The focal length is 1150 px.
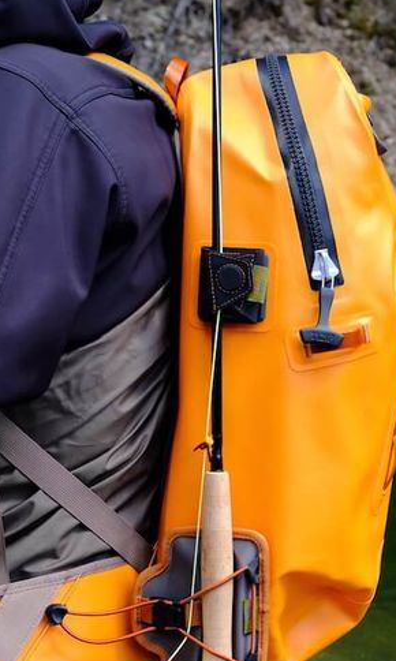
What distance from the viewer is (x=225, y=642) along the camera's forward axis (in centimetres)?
164

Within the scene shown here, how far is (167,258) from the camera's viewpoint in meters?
1.74

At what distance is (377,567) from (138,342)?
20.2 inches

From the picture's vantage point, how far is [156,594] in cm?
169

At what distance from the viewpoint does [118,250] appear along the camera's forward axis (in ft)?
5.30

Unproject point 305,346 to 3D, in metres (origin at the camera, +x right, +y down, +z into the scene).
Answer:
(0.16, 0.02, 1.66)

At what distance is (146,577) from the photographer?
5.58ft

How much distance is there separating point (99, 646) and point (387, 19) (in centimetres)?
2217

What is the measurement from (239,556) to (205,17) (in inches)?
805

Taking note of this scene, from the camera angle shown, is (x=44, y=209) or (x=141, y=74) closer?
(x=44, y=209)

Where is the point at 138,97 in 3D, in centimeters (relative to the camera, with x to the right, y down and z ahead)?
(-9, -34, 171)

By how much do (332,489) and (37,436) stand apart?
44cm

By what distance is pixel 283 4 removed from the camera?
2198 centimetres

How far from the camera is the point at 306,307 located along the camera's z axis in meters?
1.67

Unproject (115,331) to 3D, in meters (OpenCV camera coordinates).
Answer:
(-0.12, 0.00, 1.67)

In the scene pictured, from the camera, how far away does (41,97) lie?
1.52 metres

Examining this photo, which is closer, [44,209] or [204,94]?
[44,209]

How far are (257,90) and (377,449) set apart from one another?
0.57m

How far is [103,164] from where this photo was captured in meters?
1.53

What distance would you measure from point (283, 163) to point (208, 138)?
13 cm
